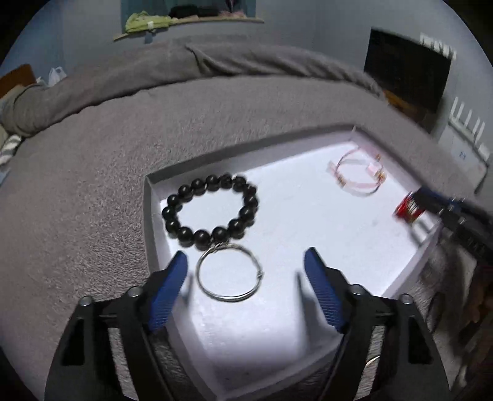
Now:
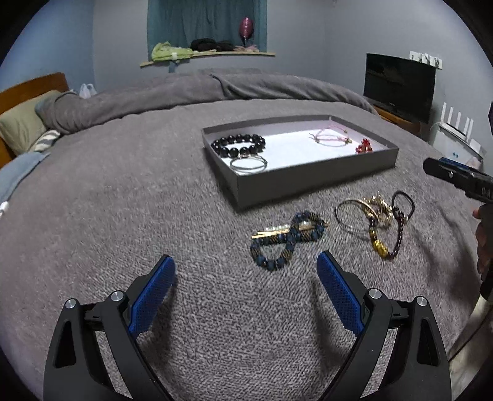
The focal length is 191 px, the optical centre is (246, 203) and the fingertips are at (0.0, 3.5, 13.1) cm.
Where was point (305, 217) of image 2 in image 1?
out of view
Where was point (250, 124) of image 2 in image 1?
[231, 153]
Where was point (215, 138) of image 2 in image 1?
[171, 190]
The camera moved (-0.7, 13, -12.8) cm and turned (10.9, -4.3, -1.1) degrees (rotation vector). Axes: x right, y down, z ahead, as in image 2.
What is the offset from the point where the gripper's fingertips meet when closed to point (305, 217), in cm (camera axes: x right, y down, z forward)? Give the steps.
Match in image 1: out of view, so can't triangulate
Estimated depth ≈ 16.0 cm
Right of the camera ≈ 5.2 cm
Down from the camera ≈ 1.2 cm
From the fingertips = (right, down, depth) - fingertips = (5.2, 1.2, 16.0) - (0.0, 3.5, 13.1) = (5.2, -2.3, 2.9) cm
Would closing now pinch that exact spot? no
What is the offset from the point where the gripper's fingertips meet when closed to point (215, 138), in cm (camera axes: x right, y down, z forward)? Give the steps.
Match in image 1: (171, 190)
Lens distortion: small
Without the rotation = (171, 190) rotated by (-10.9, 4.3, 1.1) degrees = (187, 225)
Parallax in y = 225 - 138 = 87 px
Pixels from centre = 225 - 203 = 22 px
Depth = (focal length · move down - pixels from centre · move ahead) / parallax = (191 · 13 - 22 · (-12.8)) / 87 = (2483 - (-281.6)) / 87 = 2764.6 / 87 = 31.8 cm
Right of the camera ≈ -5.4 cm
Down from the camera ≈ -11.5 cm
From the fingertips = (right, down, depth) - fingertips = (-5.4, -11.5, 31.8) - (0.0, 3.5, 13.1) = (-5.4, -15.0, 18.7) cm
Would closing now pinch that exact spot? no
